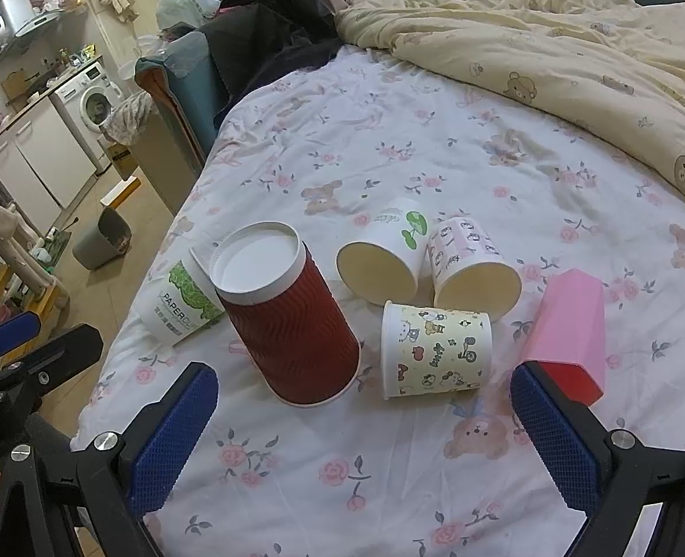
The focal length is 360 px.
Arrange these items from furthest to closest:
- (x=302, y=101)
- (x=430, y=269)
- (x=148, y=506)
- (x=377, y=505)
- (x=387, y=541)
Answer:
(x=302, y=101)
(x=430, y=269)
(x=377, y=505)
(x=387, y=541)
(x=148, y=506)

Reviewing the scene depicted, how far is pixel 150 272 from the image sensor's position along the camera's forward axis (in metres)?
0.400

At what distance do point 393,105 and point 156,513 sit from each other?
619mm

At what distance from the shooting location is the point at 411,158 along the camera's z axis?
0.441 metres

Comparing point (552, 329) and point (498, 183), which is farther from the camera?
point (498, 183)

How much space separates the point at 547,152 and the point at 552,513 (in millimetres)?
391

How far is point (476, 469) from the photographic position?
200 millimetres

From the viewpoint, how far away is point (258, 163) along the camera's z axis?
1.681 feet

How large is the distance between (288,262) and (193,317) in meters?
0.163

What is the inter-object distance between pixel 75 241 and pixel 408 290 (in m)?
1.652

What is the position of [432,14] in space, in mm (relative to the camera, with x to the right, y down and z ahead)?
(198, -606, 637)

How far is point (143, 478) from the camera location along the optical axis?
6.5 cm

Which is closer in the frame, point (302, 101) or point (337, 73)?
point (302, 101)

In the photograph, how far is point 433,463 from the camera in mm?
212

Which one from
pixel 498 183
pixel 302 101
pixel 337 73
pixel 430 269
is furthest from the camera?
pixel 337 73

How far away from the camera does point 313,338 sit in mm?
226

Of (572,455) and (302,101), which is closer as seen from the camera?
(572,455)

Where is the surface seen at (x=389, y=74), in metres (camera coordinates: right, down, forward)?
(0.091, -0.411, 0.634)

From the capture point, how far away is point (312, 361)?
0.236 metres

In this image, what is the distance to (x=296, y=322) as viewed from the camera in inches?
8.35

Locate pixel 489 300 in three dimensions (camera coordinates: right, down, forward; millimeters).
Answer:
(111, 17, 253)

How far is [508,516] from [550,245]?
0.247 m

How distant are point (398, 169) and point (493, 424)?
0.322m
